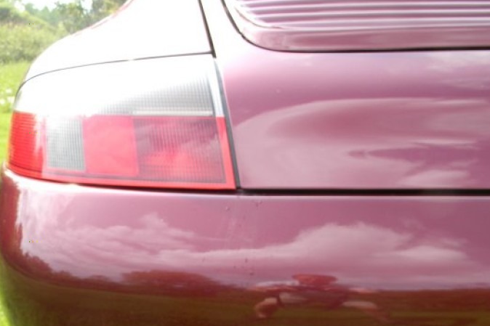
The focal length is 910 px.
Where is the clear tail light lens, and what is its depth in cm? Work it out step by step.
Location: (124, 127)
Endpoints: (12, 127), (225, 124)
Apparent size = √((225 - 12)² + (127 - 124)²) = 213 px
Actual size ≈ 25.7 cm
Depth = focal length · actual size / apparent size = 910 · 25.7 / 213 = 109.8 cm
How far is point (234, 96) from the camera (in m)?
1.074
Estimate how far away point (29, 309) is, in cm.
109.4
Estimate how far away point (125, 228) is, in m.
1.044
